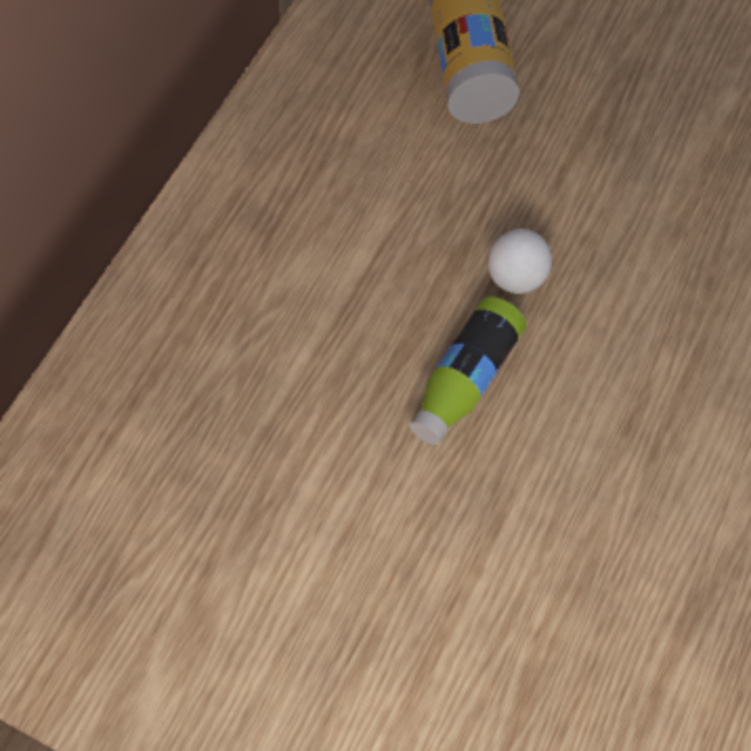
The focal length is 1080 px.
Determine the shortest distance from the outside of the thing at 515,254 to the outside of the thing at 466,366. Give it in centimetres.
2.5
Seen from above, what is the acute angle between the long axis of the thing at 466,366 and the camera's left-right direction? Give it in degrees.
58
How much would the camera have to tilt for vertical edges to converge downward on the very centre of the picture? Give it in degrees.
27
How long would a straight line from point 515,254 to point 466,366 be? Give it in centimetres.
11.5
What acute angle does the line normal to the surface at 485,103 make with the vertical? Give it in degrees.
90
